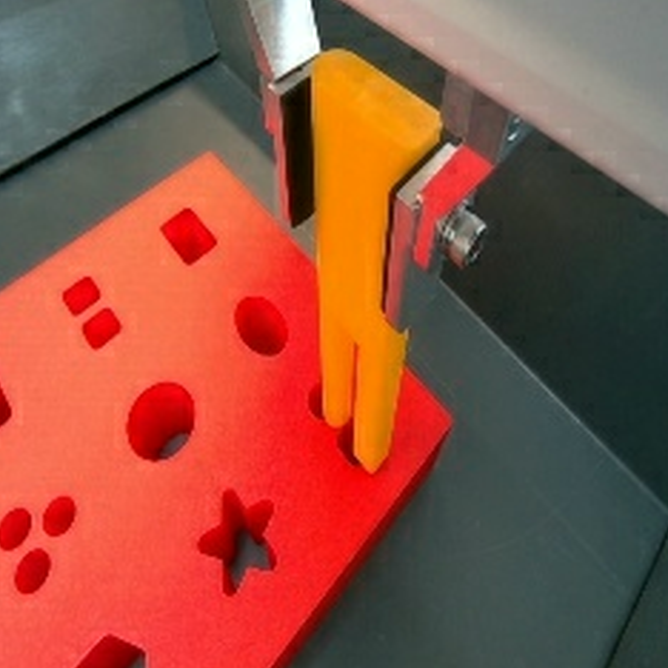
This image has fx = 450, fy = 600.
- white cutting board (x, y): no white cutting board visible
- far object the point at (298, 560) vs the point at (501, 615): the point at (501, 615)
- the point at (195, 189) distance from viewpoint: 314 mm
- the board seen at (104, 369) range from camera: 249 mm
